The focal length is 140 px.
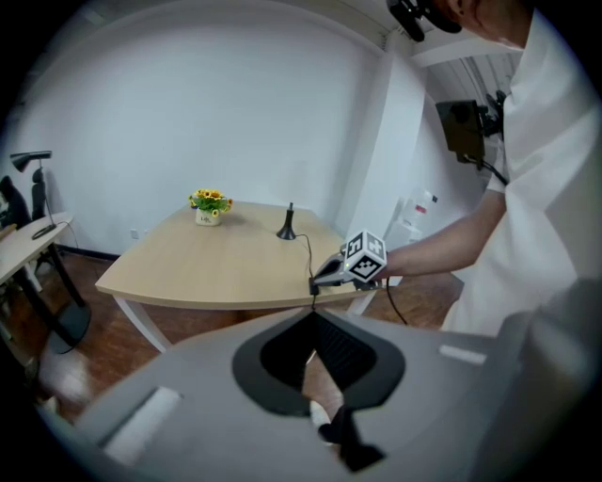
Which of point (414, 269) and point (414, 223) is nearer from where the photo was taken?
point (414, 269)

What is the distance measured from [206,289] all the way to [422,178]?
89.75 inches

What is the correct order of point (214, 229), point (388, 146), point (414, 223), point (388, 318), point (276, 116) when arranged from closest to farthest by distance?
point (214, 229), point (276, 116), point (388, 146), point (388, 318), point (414, 223)

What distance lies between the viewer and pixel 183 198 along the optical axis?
2.766 feet

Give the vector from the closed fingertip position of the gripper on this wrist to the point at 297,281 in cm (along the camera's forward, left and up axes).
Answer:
(29.6, 2.3, -7.1)

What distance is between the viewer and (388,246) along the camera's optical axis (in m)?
1.393

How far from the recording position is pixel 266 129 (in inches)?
32.27

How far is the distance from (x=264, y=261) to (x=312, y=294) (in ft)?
0.626

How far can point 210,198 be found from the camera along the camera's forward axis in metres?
0.514

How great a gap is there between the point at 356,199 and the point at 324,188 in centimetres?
28.4

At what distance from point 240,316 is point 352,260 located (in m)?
0.956

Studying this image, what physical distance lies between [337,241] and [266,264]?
417 millimetres

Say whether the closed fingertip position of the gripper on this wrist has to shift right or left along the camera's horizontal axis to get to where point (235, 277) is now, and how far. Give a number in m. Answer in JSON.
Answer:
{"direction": "left", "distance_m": 0.191}

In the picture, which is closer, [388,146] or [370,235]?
[370,235]

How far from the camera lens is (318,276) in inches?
14.22

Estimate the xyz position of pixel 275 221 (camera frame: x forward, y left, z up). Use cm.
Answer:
(78.6, 15.6, 9.4)

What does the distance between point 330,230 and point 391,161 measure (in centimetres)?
81.0

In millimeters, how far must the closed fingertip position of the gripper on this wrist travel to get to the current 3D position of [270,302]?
255

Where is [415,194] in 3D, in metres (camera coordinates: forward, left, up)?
(1.212, -1.159, 0.456)

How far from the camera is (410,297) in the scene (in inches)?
56.22

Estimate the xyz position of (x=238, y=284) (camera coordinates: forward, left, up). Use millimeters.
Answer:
(340, 167, -120)

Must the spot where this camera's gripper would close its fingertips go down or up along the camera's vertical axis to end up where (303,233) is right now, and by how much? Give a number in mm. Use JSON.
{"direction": "up", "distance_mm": 77}

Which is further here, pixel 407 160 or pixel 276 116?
pixel 407 160

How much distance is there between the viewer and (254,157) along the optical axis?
888 mm

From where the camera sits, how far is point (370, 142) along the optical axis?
0.924 meters

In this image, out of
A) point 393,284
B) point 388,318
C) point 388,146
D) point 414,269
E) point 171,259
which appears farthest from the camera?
point 393,284

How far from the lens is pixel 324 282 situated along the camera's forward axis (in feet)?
1.124
